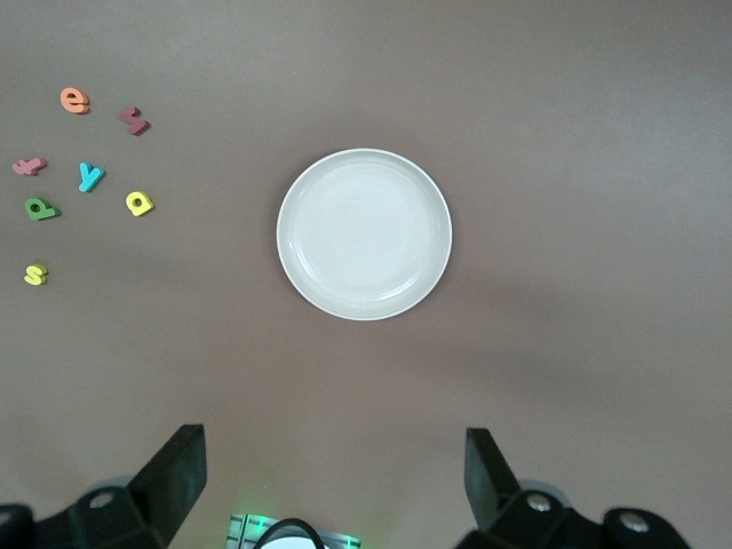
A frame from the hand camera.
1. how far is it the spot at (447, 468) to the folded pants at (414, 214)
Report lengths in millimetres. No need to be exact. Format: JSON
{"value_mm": null}
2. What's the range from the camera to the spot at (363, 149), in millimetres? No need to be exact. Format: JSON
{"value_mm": 474}
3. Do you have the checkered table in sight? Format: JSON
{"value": false}
